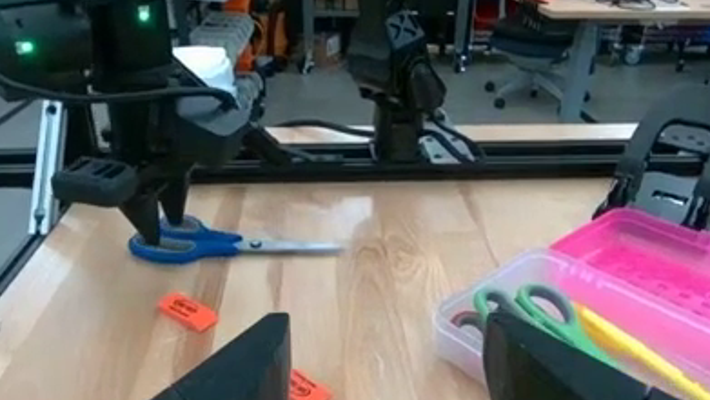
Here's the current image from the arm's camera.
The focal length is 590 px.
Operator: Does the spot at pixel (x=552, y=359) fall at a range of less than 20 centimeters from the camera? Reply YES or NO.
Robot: YES
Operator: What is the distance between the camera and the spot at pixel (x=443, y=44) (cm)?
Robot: 416.9 centimeters
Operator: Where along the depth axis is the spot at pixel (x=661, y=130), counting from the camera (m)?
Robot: 0.590 meters
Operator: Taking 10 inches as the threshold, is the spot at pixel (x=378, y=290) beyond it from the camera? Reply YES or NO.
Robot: YES
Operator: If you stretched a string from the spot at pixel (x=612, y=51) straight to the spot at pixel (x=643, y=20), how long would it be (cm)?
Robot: 216.6 centimeters
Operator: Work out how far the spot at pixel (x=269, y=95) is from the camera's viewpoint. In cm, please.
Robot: 365.0 centimeters
